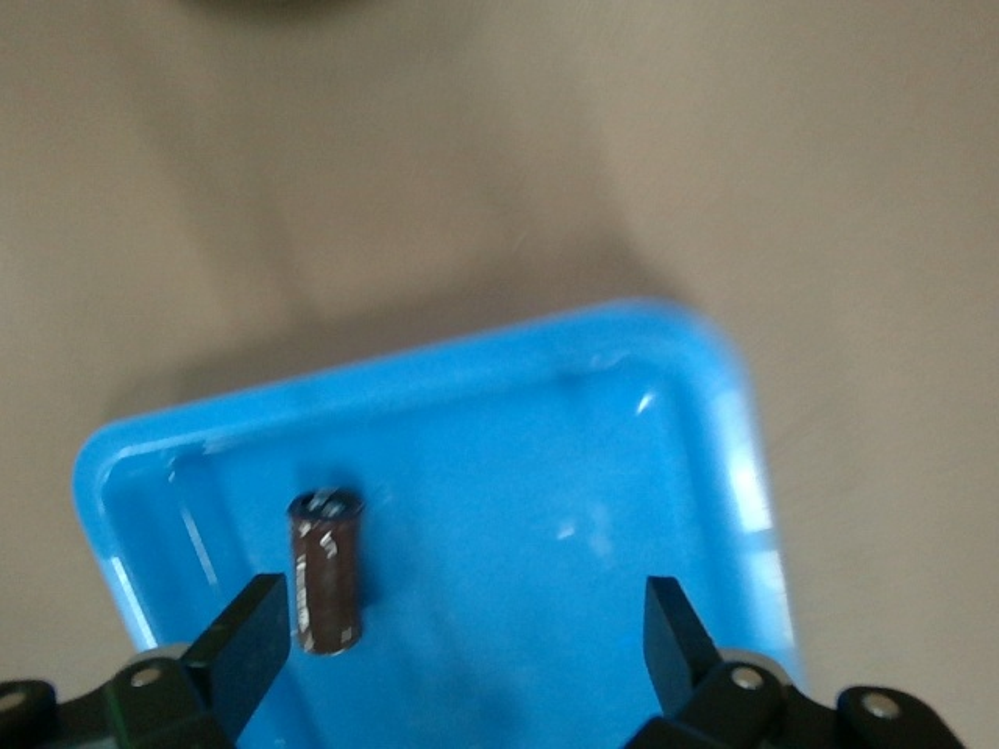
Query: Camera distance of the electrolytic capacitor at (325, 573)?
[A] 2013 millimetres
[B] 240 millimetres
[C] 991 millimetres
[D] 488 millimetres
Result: [B]
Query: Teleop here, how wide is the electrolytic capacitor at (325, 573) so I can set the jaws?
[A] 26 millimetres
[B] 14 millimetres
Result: [A]
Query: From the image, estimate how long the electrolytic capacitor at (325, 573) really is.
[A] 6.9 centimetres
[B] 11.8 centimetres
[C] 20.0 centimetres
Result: [A]
